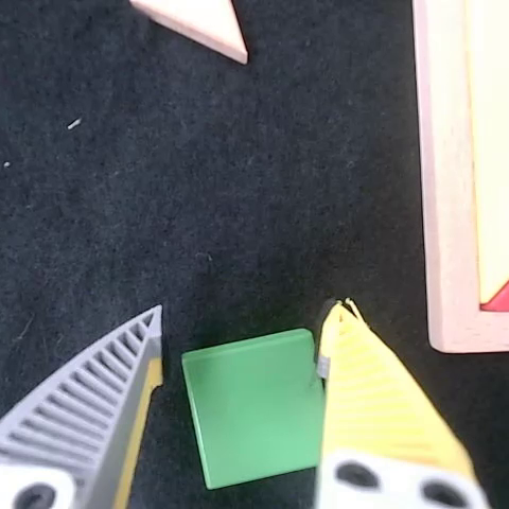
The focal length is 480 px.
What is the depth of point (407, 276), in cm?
13.1
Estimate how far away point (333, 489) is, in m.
0.073
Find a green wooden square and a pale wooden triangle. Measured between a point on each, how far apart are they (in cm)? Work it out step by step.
Green wooden square: pixel (253, 402), depth: about 12.4 cm
Pale wooden triangle: pixel (192, 20), depth: about 12.5 cm
Gap in the image plane: about 10.0 cm
Depth gap = 12.5 - 12.4 = 0.1 cm
Distance = sqrt(gap in the image plane^2 + depth gap^2) = sqrt(10.0^2 + 0.1^2) = 10.0 cm
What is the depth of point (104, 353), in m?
0.104
